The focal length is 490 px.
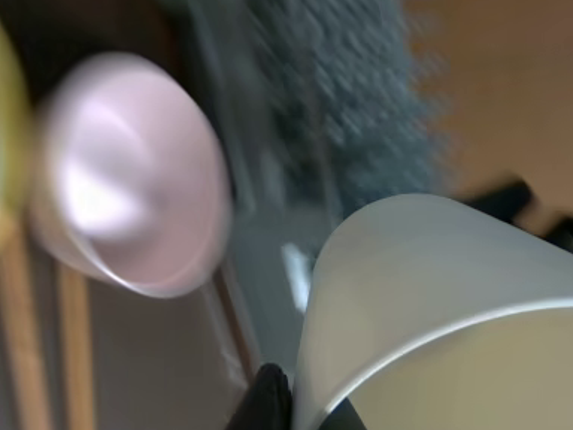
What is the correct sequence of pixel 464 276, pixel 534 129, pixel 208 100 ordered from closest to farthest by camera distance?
pixel 464 276
pixel 208 100
pixel 534 129

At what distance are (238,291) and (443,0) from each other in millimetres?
603

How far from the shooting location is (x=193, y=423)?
345 mm

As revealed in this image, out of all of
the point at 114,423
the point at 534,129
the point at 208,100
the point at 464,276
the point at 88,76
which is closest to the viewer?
the point at 464,276

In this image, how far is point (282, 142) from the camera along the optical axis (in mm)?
329

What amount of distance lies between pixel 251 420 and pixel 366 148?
0.45 metres

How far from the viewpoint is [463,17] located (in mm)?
746

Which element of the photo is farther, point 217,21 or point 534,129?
point 534,129

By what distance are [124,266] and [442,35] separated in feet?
2.24

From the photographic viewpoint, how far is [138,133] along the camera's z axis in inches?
11.42

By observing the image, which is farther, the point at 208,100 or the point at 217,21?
the point at 208,100

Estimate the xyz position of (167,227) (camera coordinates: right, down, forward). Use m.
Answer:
(-0.071, 0.008, 0.291)

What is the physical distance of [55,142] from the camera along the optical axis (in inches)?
8.13

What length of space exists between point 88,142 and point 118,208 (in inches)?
1.63

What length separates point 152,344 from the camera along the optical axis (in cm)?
31.6

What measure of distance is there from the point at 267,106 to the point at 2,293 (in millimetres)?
190

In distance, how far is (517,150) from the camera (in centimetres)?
78.6

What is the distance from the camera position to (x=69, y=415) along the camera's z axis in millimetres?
260

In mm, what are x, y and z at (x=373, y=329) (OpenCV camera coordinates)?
(14, 18, 78)

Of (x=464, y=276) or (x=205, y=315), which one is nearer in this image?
(x=464, y=276)

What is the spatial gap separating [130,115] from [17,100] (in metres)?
0.07

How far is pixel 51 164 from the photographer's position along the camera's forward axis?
0.21 m

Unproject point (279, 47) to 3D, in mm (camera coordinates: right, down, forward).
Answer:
(-4, -106, 306)
